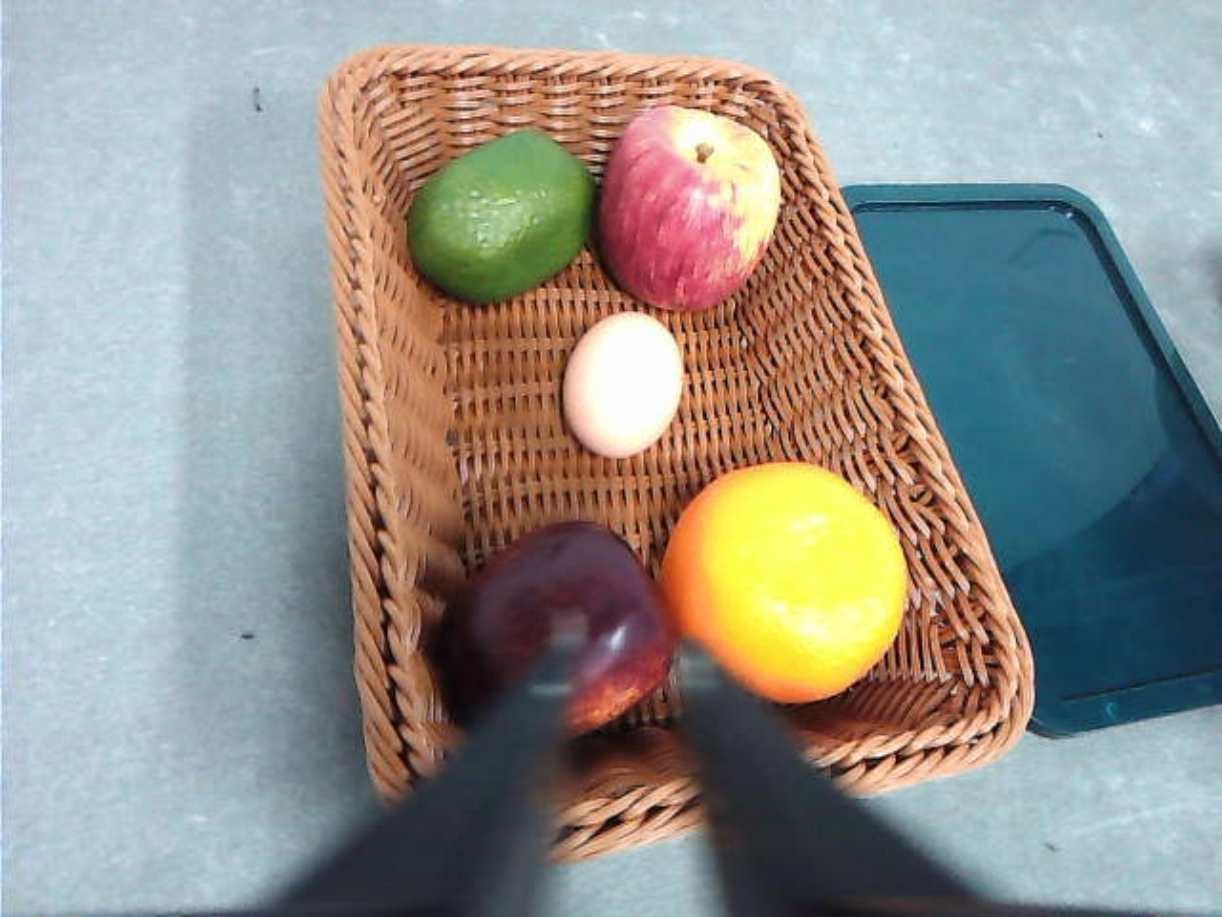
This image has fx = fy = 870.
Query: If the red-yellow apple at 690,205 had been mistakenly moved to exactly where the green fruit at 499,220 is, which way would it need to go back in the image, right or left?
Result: Right.
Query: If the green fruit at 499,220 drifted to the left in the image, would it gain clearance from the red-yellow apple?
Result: Yes.
